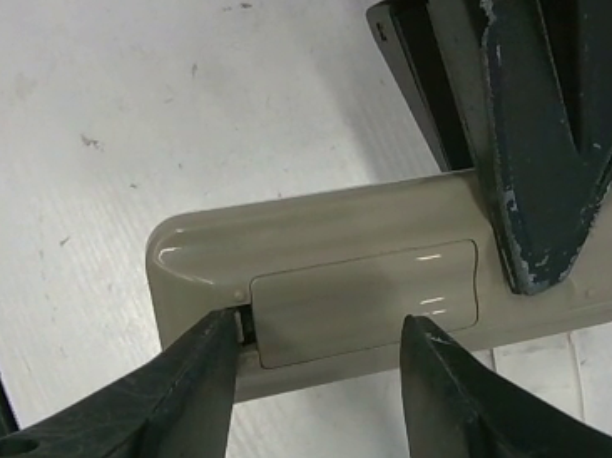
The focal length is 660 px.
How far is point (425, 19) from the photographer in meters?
0.167

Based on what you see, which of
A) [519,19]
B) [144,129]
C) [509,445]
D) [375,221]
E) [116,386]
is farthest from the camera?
[144,129]

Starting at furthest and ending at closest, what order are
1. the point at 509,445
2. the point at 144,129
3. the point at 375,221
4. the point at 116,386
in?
the point at 144,129 > the point at 375,221 > the point at 116,386 > the point at 509,445

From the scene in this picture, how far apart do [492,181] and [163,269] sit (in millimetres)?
77

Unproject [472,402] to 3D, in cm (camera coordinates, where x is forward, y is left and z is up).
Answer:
(9.1, -2.3, -2.4)

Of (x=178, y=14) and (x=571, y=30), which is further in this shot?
(x=178, y=14)

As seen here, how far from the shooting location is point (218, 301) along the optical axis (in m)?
0.150

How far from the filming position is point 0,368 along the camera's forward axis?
0.245 meters

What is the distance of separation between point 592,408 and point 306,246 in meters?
0.135

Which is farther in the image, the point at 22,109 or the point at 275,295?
the point at 22,109

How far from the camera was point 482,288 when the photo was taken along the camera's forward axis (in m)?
0.160

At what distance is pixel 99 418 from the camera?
8.6 cm

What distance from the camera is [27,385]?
24.3 centimetres

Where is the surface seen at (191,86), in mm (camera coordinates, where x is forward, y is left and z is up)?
(255, 44, 54)

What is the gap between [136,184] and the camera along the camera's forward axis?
0.251 m

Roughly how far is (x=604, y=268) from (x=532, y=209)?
0.115 feet

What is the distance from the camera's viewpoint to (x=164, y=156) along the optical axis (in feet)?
0.826

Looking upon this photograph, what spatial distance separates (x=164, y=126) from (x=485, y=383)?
18.5cm

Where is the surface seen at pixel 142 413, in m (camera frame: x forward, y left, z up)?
(0.088, 0.022, -0.025)

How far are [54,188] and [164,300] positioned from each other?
12.4 centimetres

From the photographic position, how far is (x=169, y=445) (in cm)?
8.5

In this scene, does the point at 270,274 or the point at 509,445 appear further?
the point at 270,274

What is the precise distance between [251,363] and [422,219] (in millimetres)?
52
